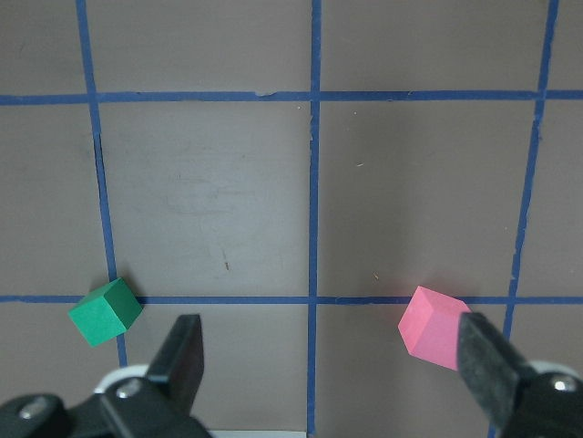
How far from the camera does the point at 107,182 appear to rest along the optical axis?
47.7 cm

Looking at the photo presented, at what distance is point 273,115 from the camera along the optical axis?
1.497 feet

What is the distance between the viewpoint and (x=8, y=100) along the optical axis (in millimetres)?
455

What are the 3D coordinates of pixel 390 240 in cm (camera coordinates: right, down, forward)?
(10.5, 2.6, 49.2)

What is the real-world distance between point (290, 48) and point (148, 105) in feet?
0.529

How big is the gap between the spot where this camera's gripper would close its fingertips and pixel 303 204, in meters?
0.327

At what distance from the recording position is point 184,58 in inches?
17.41

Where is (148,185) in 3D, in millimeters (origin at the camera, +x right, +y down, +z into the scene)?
(-168, -36, 478)

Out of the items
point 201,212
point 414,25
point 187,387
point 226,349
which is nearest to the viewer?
point 187,387

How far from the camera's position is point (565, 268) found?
1.634ft

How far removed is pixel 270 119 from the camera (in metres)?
0.458

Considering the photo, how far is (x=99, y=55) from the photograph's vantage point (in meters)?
0.442

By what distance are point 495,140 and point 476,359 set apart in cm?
38.8

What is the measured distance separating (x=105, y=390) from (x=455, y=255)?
0.457m

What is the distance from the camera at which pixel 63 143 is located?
1.531ft

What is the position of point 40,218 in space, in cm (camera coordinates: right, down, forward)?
(-29.8, 0.1, 49.0)

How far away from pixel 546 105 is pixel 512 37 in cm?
8.0

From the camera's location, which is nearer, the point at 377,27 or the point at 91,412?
the point at 91,412

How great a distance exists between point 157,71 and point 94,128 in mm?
94

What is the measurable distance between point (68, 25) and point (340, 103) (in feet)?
0.953

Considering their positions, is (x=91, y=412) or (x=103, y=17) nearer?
(x=91, y=412)

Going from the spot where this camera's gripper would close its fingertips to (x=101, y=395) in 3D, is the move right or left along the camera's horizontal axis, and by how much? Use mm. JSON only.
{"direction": "left", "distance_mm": 56}

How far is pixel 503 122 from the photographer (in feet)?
1.492

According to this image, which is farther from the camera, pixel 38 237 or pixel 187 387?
pixel 38 237

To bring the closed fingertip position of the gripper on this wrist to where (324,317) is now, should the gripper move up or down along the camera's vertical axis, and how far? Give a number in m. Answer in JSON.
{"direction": "down", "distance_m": 0.082}

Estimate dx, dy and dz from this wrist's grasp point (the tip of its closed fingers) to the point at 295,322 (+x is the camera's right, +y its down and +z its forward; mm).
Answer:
(-16, 90, 362)

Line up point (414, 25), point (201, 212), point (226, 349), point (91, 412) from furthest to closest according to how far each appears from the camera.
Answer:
point (226, 349) > point (201, 212) > point (414, 25) > point (91, 412)
